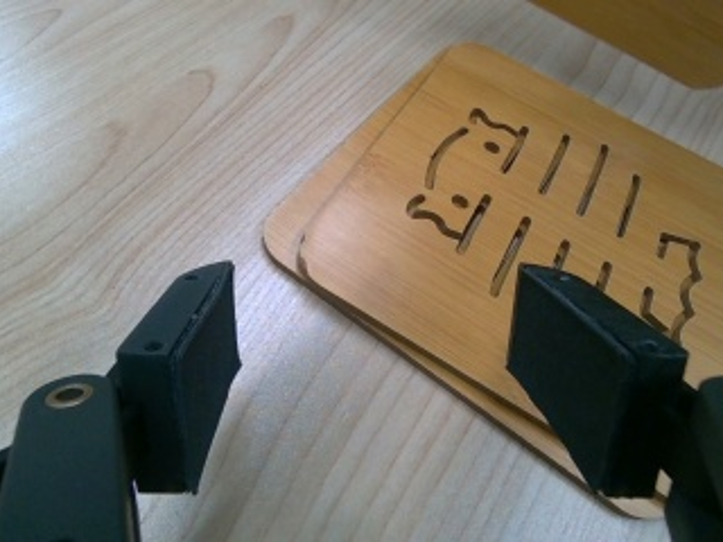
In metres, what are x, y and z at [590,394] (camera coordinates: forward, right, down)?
(0.077, 0.035, 0.019)

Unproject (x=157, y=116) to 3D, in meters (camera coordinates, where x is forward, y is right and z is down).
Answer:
(0.167, -0.072, -0.055)

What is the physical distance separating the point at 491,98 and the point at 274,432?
14.9 cm

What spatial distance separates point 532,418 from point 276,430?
0.230 ft

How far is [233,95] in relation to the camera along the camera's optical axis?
0.18 metres

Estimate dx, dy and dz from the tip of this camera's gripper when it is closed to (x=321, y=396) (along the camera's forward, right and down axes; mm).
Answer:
(20, -14, 28)

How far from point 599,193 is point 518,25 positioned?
10.6cm

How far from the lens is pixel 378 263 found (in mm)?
148

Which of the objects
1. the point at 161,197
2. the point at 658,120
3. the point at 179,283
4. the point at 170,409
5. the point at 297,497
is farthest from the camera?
the point at 658,120

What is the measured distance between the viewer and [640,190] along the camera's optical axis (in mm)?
187

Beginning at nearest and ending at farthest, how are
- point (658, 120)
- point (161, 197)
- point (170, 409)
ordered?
point (170, 409), point (161, 197), point (658, 120)

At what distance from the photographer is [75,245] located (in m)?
0.14

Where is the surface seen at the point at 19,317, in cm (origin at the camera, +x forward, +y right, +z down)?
(12.6, -9.3, 1.3)

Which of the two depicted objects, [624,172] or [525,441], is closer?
[525,441]

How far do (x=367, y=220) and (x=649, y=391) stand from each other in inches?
3.89

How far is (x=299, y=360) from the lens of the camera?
0.14 meters

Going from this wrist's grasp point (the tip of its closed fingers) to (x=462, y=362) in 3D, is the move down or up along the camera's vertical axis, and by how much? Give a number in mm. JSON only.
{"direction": "down", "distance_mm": 19}

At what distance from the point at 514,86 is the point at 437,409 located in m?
0.14

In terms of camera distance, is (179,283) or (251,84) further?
(251,84)

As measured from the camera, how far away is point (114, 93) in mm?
168

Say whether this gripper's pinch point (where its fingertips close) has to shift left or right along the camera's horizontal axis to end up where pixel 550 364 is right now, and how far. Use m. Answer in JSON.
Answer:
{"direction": "right", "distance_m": 0.030}

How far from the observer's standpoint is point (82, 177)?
0.492 feet

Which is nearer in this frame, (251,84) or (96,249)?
(96,249)

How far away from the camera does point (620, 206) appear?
7.11 inches

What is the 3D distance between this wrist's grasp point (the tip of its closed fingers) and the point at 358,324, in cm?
3.4

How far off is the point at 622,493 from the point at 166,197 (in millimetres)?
140

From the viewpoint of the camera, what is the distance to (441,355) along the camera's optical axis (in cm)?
13.8
